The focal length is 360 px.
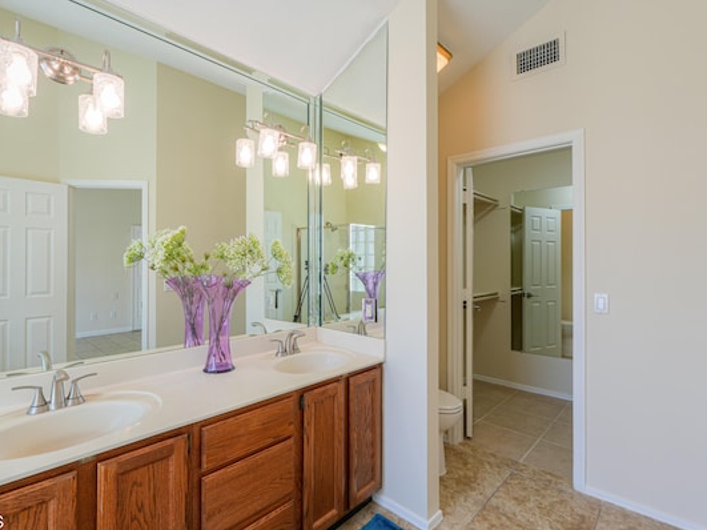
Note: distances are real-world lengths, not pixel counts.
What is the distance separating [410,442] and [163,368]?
1.31m

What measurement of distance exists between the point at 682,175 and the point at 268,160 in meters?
2.29

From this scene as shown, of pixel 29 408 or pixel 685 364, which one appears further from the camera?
pixel 685 364

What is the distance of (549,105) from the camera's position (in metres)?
2.32

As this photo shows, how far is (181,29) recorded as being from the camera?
5.87 ft

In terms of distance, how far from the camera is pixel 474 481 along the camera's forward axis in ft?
7.47

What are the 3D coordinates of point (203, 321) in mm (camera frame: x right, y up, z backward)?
(-775, -289, -1796)

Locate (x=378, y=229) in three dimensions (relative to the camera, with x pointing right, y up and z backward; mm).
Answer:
(148, 215, -2178)

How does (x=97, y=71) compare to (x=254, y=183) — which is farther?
(x=254, y=183)

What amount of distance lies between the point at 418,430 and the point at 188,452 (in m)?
1.15

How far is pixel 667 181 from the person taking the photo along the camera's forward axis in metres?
1.97

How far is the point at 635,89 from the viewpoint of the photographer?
2040 mm

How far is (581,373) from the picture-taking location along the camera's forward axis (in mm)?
2222

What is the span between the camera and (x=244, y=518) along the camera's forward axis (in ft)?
4.44

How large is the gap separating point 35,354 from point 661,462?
121 inches

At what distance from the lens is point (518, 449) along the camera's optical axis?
8.78 feet

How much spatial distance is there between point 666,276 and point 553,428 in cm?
164

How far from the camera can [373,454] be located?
1.96 meters

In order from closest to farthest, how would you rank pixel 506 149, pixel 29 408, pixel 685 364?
pixel 29 408
pixel 685 364
pixel 506 149

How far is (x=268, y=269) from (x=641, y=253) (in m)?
2.07

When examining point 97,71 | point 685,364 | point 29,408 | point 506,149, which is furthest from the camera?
point 506,149

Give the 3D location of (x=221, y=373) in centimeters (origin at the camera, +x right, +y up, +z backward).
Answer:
(-65, -53, -172)

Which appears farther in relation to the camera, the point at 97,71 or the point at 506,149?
the point at 506,149
